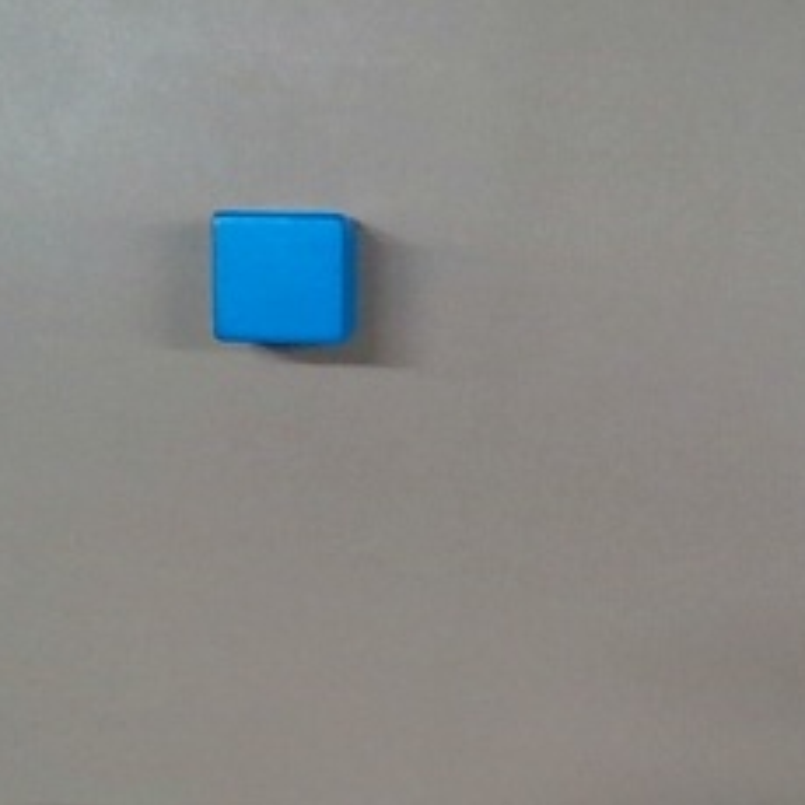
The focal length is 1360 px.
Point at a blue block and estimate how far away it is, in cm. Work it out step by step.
Position in the image: (278, 264)
Edge pixels: (215, 278), (355, 278)
Span in pixels = 355 - 215 = 140 px
Real span ≈ 5.4 cm
Distance from the camera = focal length * real span / span in pixels = 1360 * 5.4 / 140 = 52.5 cm
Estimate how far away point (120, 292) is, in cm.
56.7
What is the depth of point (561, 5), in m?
0.538
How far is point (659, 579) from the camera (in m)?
0.585
